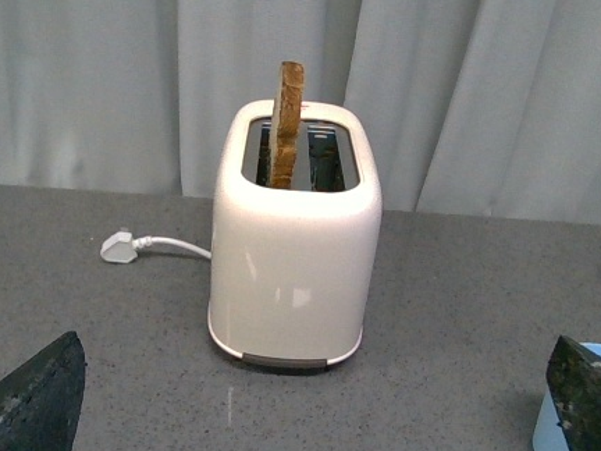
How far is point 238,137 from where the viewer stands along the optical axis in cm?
48.5

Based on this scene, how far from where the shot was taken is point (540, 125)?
2.230 ft

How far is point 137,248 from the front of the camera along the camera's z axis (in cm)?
58.6

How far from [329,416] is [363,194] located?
0.18 m

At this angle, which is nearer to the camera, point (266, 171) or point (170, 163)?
point (266, 171)

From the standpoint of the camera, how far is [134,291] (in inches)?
21.40

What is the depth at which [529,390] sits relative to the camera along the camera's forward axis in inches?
18.97

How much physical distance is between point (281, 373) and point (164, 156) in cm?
35.5

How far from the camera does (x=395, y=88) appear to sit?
655mm

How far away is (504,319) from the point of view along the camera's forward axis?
562 millimetres

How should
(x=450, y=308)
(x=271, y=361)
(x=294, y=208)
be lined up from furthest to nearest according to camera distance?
(x=450, y=308) → (x=271, y=361) → (x=294, y=208)

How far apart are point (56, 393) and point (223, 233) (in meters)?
0.33

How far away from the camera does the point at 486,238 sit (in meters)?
0.70

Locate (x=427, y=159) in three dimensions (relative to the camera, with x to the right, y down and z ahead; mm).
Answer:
(157, -81, 708)

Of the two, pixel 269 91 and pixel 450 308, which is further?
pixel 269 91

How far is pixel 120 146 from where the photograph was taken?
27.41 inches

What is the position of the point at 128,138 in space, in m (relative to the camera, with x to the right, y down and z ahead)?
(-0.216, -0.109, 0.691)

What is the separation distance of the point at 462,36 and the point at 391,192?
200 millimetres

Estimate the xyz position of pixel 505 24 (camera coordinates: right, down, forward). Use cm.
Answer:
(21.3, -20.9, 60.4)

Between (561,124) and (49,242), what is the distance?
606mm

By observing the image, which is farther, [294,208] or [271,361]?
[271,361]

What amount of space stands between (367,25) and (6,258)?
46.3 centimetres

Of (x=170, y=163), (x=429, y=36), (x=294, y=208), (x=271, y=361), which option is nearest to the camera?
(x=294, y=208)
